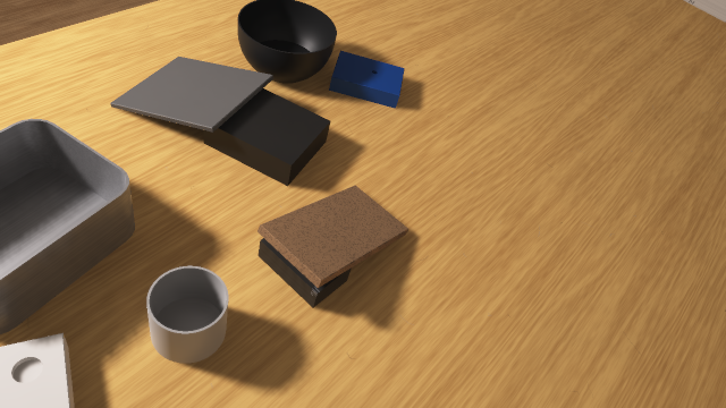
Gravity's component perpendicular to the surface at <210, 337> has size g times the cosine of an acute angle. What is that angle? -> 90 degrees.
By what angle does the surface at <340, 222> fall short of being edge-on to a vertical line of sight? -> 75 degrees.
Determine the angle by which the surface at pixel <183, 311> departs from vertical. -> 90 degrees.
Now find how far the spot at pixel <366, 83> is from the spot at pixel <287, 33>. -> 9.3 centimeters.
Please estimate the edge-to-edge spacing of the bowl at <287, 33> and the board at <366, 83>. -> 0.9 centimeters.
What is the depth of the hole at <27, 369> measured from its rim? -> 0.3 centimeters.
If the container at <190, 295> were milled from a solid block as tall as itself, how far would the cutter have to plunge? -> 3.1 centimeters.
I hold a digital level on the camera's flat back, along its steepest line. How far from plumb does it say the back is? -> 47 degrees.
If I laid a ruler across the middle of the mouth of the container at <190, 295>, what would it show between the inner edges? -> 3.9 centimeters.
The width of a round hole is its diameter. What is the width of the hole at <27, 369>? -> 1.3 centimeters.
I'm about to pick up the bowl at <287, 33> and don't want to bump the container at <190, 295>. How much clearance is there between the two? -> 20.6 centimeters.
